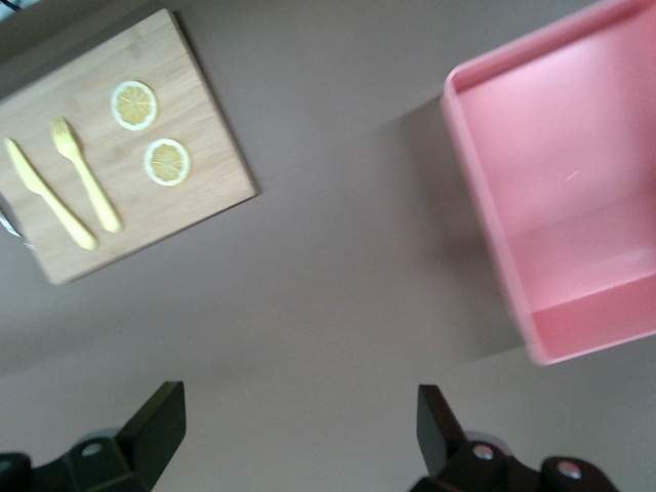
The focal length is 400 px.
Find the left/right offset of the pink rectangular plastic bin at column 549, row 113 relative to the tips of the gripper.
I need to move sideways to line up with the pink rectangular plastic bin, and the move is 26.8 cm to the right.
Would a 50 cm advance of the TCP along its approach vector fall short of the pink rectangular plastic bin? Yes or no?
no
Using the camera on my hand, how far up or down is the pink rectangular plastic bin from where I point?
The up/down offset of the pink rectangular plastic bin from the tool axis, in the tool frame, is 18.0 cm up.
